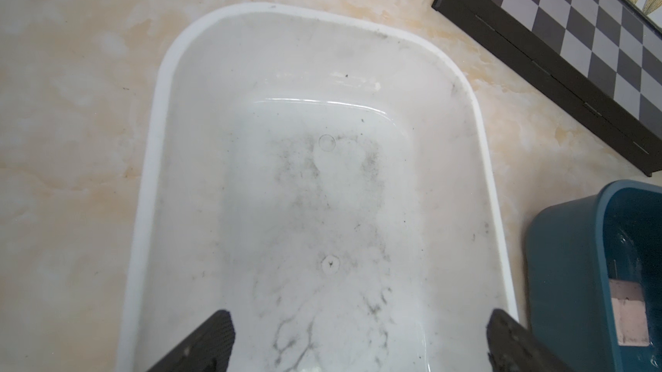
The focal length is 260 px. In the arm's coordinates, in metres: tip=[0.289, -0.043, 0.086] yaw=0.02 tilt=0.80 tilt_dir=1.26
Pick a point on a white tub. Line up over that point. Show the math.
White tub: pixel (274, 72)
Going straight down, the gripper lands at: (323, 297)
Offset right in the picture ≈ -0.041 m
Offset up in the picture ≈ 0.130 m
Picture right, in the arm's axes = (cos(yaw), sin(yaw)) = (cos(0.02), sin(0.02)) = (1.000, 0.020)
Picture up, in the arm's axes = (-sin(yaw), cos(yaw)) = (-0.020, 1.000)
Move = offset right * picture right + offset up * picture up = -0.041 * (1.000, 0.020) + 0.130 * (-0.020, 1.000) = (-0.044, 0.129) m
Goal = tip + move = (0.289, -0.043) + (-0.044, 0.129) = (0.245, 0.086) m
Length of the move = sqrt((-0.044)^2 + 0.129^2) = 0.136 m
Already lined up (within 0.02 m)? 0.136 >= 0.02, so no
